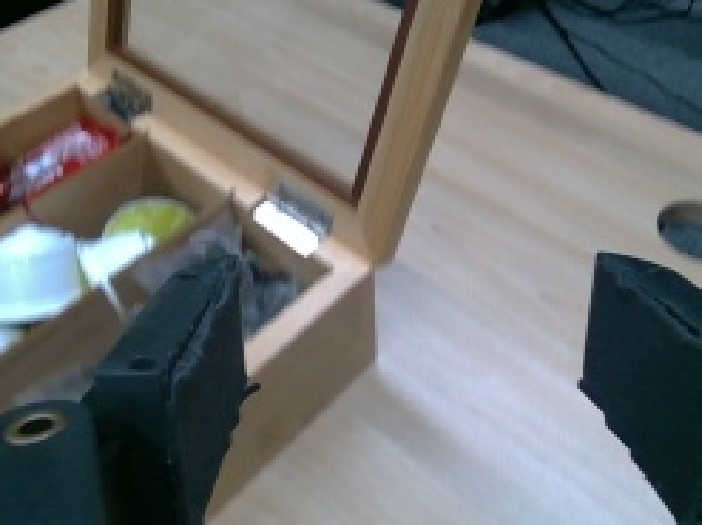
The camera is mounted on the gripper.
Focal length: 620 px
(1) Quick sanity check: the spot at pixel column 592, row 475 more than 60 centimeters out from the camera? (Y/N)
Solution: N
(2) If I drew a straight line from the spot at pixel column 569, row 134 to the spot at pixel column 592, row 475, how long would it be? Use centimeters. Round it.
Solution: Straight line: 24 centimeters.
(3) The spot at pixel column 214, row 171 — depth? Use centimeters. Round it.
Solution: The depth is 30 centimeters.
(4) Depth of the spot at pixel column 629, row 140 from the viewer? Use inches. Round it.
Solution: Somewhere near 16 inches.
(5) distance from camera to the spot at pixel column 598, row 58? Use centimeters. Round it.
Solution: It's roughly 159 centimeters from the lens.
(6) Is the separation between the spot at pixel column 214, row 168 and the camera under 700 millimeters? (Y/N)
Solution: Y
